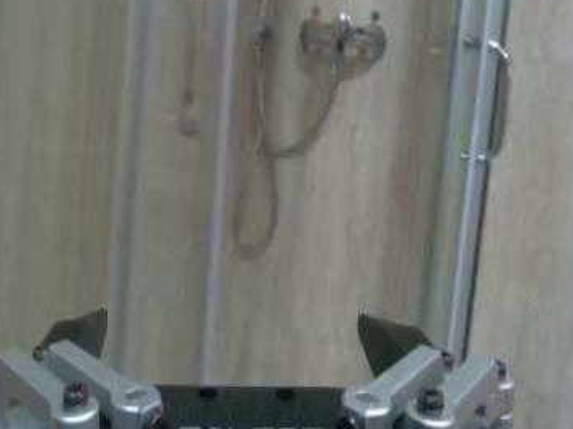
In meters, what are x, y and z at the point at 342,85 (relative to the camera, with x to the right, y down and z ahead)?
(0.135, -0.235, 1.298)

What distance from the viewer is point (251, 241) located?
1335 mm

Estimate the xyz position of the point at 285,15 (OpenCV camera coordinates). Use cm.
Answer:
(0.0, -36.9, 129.9)

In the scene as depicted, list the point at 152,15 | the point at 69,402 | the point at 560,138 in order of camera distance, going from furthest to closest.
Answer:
the point at 560,138
the point at 152,15
the point at 69,402

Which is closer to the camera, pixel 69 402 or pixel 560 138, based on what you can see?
pixel 69 402

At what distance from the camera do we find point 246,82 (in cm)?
118.9

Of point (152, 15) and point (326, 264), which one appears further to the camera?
point (326, 264)

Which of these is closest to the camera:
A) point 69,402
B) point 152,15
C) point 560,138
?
point 69,402

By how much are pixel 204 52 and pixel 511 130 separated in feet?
2.985

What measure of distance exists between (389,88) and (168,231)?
845 mm

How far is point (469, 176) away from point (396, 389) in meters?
0.795

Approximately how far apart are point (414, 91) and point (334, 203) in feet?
0.888

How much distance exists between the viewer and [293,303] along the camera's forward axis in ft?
4.391

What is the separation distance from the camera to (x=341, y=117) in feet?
4.268

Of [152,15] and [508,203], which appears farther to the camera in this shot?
[508,203]

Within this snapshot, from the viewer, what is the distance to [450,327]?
35.12 inches

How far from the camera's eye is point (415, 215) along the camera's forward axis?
1301mm

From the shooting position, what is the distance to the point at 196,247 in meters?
0.578

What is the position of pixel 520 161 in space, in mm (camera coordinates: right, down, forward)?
(520, -94, 1276)

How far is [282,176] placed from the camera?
4.325 feet

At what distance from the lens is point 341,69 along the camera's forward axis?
1.295m

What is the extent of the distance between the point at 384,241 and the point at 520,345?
334mm

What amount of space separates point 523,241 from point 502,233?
45 mm
